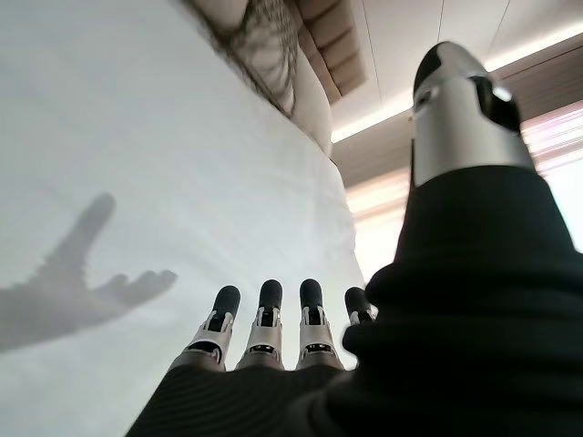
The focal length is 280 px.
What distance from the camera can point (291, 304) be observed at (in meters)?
0.507

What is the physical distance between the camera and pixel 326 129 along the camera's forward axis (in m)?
1.575
